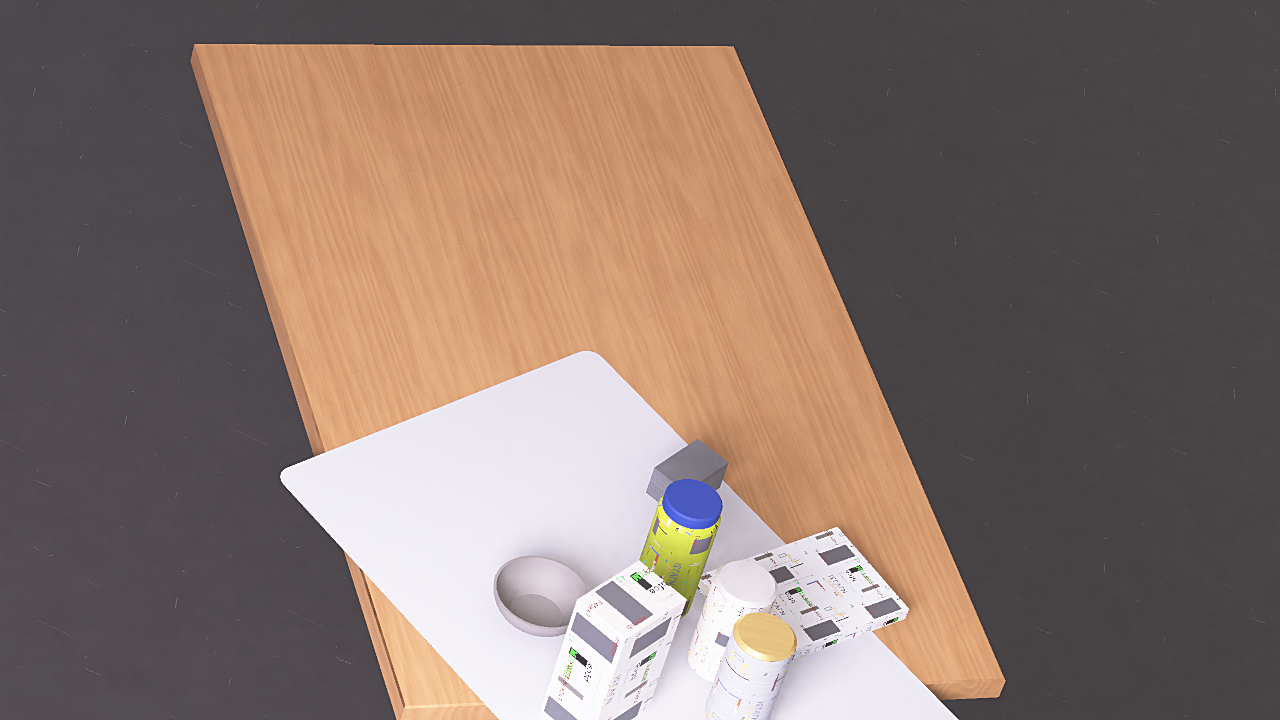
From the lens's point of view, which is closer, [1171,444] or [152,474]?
[152,474]

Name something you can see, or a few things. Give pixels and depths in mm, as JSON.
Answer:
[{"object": "block", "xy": [688, 467], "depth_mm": 5115}, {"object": "can", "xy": [752, 669], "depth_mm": 4828}]

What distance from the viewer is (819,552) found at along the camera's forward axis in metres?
5.101

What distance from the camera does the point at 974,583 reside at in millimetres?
6496

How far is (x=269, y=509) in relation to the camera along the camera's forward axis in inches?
247.25

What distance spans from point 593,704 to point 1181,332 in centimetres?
236.3

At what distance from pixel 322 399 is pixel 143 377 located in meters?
1.329

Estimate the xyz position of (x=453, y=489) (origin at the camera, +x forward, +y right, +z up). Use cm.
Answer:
(506.1, -19.4, -13.5)

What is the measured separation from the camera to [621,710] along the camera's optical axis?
4841mm

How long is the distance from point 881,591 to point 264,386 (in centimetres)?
157.1

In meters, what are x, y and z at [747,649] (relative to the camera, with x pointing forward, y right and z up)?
(4.819, 0.107, -0.287)

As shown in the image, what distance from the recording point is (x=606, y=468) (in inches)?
202.34

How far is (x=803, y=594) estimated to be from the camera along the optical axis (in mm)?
5049

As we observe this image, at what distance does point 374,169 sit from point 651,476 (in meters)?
0.540

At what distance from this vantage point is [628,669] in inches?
188.44

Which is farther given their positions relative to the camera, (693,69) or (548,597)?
(693,69)

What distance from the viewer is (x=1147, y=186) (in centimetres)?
721.3

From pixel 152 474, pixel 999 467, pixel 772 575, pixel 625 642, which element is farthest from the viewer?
pixel 999 467
